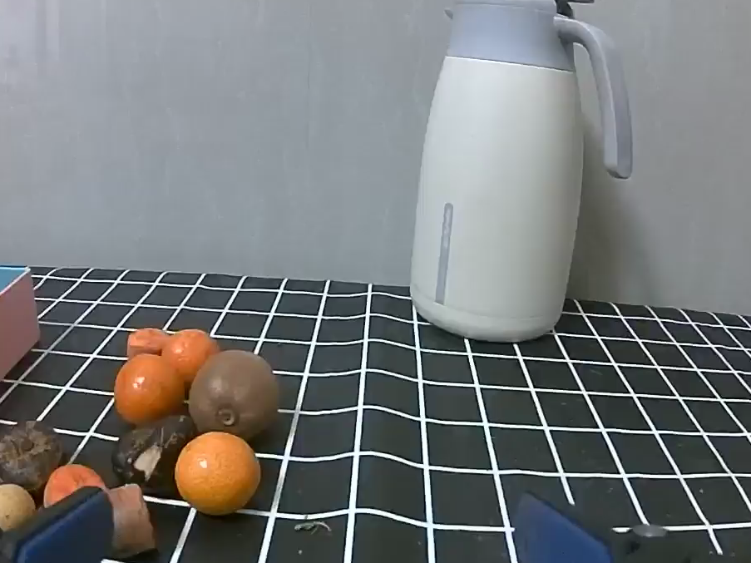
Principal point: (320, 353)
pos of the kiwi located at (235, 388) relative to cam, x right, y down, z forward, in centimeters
-4.4, 2.3, 33.1
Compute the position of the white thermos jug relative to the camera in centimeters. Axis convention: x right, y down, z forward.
13.2, -13.9, 41.0
